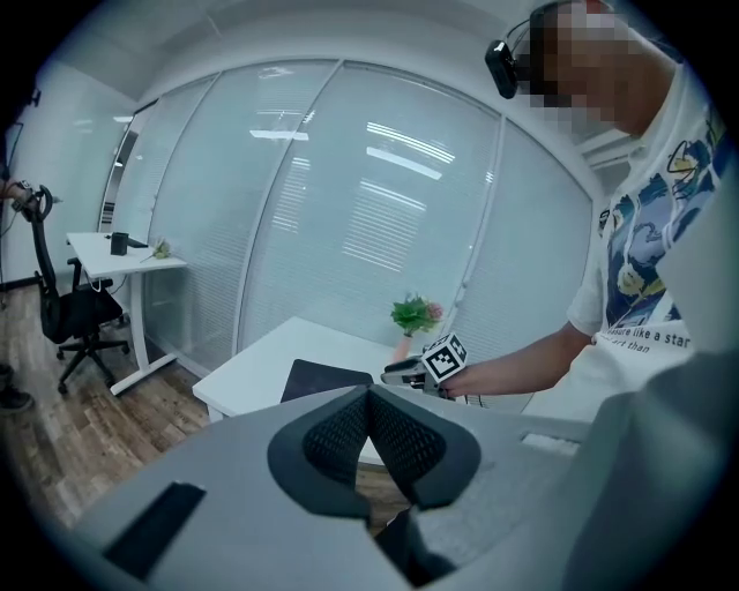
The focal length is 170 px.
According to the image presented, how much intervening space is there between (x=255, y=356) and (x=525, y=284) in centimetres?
143.5

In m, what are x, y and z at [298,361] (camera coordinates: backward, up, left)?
(-0.530, -0.218, 0.235)

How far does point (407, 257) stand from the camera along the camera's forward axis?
0.857m

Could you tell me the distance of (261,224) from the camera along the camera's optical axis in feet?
2.634

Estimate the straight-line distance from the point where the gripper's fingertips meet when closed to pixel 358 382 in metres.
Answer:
0.486

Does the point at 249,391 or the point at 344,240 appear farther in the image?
the point at 344,240

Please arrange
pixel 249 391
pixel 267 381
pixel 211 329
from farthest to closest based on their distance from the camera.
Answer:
pixel 211 329, pixel 267 381, pixel 249 391

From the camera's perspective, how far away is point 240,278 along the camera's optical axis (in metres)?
0.836

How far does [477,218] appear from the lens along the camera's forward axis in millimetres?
831

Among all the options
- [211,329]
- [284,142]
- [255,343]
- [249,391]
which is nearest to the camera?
[249,391]

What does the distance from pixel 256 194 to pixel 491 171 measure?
134.7cm

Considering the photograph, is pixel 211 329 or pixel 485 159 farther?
pixel 211 329

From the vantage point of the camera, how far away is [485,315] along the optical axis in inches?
36.09

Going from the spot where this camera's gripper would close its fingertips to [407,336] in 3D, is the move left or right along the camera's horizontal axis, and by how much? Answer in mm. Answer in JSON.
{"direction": "right", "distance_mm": 153}

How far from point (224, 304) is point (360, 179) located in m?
1.043

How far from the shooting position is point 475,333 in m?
0.931

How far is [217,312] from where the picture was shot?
2.870ft

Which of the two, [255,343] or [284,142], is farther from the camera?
[284,142]

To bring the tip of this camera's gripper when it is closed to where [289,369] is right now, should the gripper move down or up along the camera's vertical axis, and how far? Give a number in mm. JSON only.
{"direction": "down", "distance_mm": 172}

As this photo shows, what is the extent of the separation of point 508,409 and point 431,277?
1.344 metres

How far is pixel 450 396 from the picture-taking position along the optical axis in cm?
34.5

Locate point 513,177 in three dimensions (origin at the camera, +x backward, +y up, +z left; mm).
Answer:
(-792, 751, -904)

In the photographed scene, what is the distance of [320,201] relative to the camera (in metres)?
0.799

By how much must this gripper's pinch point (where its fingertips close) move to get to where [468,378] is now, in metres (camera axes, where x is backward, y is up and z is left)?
(-0.216, -0.124, -0.202)

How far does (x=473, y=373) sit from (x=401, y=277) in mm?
608

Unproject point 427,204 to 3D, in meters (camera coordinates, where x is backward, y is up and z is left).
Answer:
(-0.816, 0.468, -0.296)

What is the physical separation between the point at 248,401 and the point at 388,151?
115.6 cm
